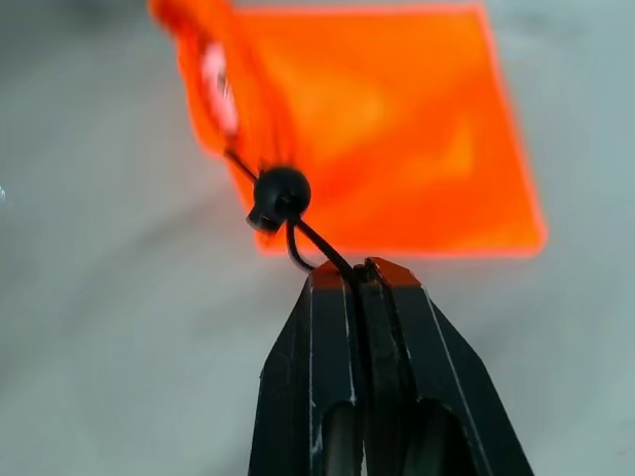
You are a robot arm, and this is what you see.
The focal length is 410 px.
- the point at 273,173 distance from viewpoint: 106 millimetres
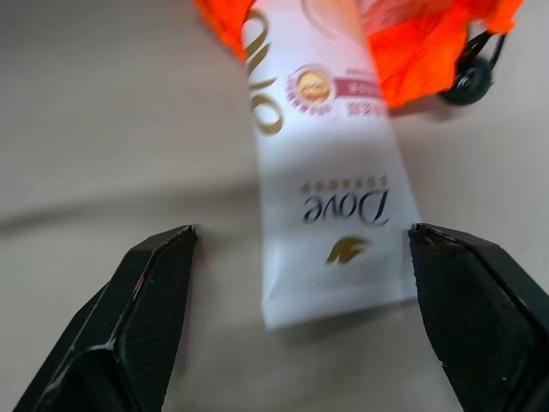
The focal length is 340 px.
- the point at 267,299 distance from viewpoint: 93 millimetres
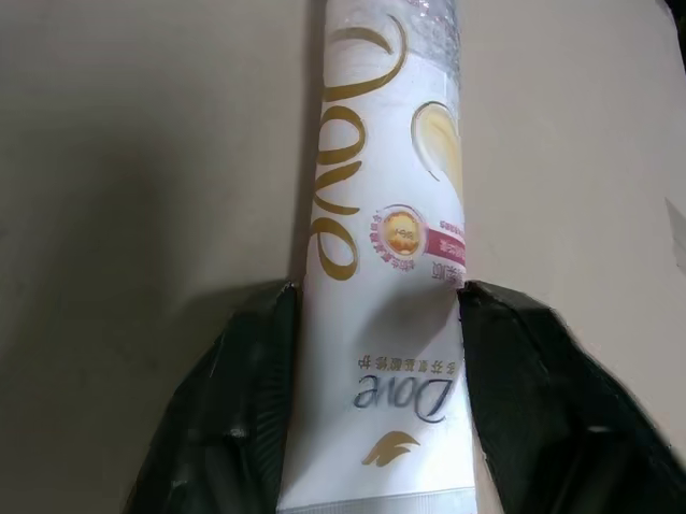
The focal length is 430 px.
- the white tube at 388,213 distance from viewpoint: 100 millimetres
